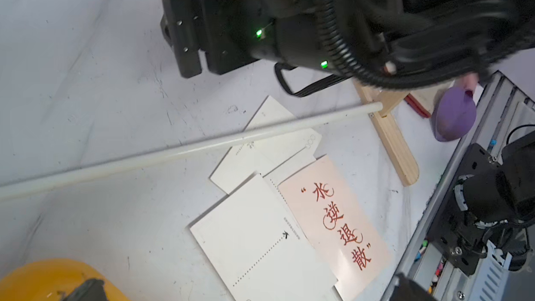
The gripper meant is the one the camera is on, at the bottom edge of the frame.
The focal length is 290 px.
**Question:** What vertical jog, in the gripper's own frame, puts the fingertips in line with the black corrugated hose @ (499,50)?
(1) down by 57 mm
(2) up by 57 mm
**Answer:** 2

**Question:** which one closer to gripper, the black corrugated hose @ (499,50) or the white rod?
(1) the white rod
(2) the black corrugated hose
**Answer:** 2

